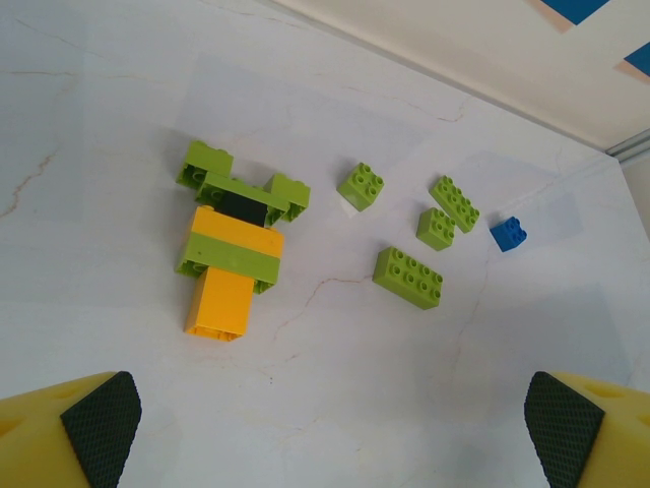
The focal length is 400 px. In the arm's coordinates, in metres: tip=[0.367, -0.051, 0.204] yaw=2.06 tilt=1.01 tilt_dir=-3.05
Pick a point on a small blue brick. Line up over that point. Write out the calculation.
Small blue brick: pixel (509, 234)
Spot straight below the gripper: (172, 418)
Error right in the picture ≈ 0.340 m
Error up in the picture ≈ 0.198 m
Picture right, in the arm's axes = (cos(yaw), sin(yaw)) = (cos(2.06), sin(2.06)) = (-0.470, 0.883)
Picture up, in the arm's axes = (-sin(yaw), cos(yaw)) = (-0.883, -0.470)
Move = error right × picture right + error up × picture up = 0.340 × (-0.470, 0.883) + 0.198 × (-0.883, -0.470) = (-0.335, 0.207) m
Target = tip + move = (0.367, -0.051) + (-0.335, 0.207) = (0.032, 0.156) m
Length of the move = √((-0.335)² + 0.207²) = 0.394 m
Already lined up (within 0.02 m)? 0.394 ≥ 0.02, so no
